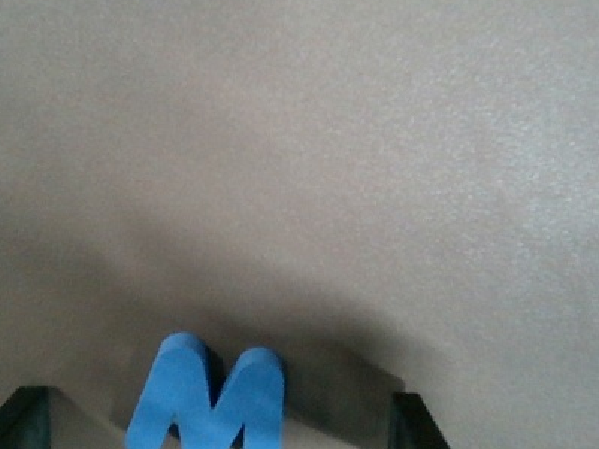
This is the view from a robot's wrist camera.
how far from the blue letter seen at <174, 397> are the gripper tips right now 3.3 cm
